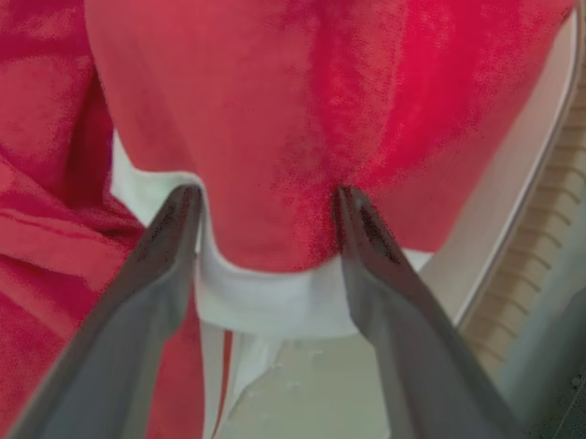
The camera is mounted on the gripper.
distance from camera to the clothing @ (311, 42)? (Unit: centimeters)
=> 9.6 centimeters
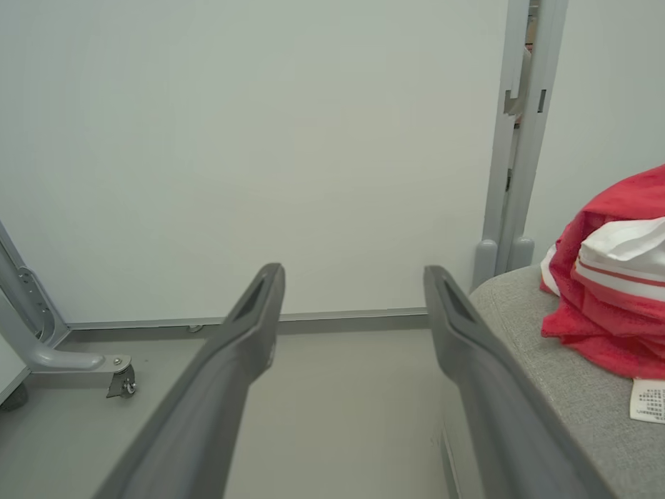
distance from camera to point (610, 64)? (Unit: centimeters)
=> 47.1 centimeters
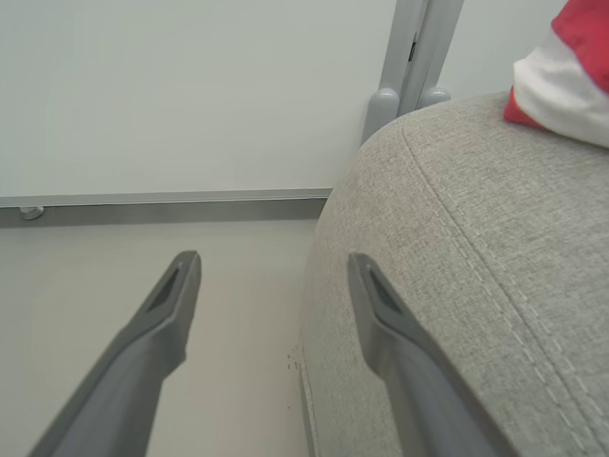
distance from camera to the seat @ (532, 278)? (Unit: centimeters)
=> 13.1 centimeters
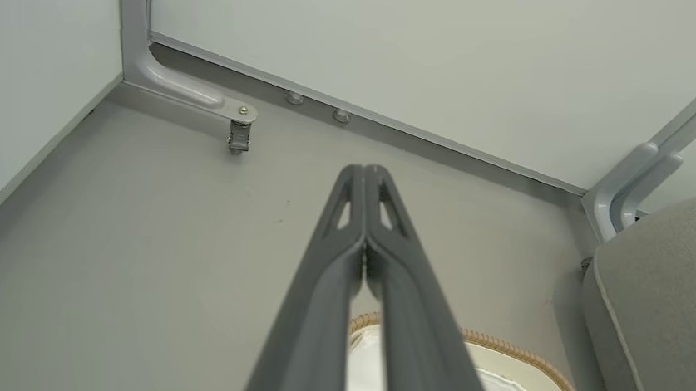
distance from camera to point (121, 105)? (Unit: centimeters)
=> 62.3 centimeters
